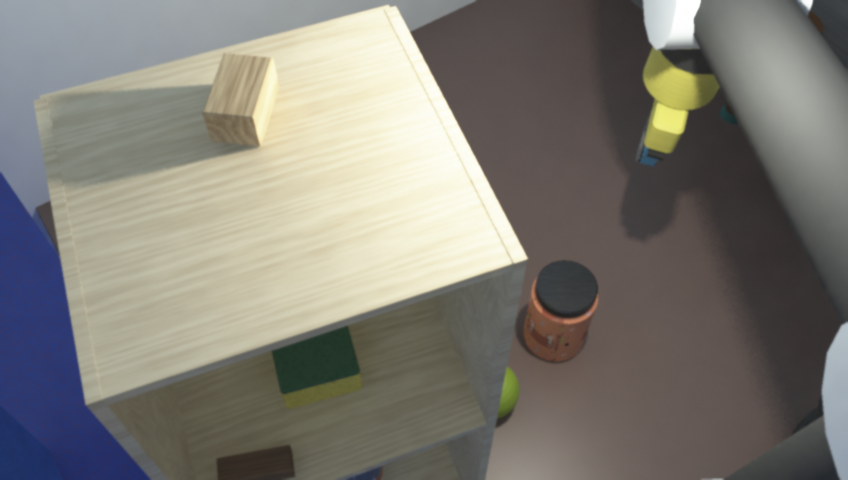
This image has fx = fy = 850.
| the jar located at <560, 310> observed depth | 0.940 meters |
| point <686, 30> depth estimate | 0.702 meters |
| distance to point <837, 7> minus distance to the block located at <241, 99> | 0.528 meters |
| camera range to point <669, 58> | 0.780 meters |
| point <788, 321> z distance from camera | 1.072 meters |
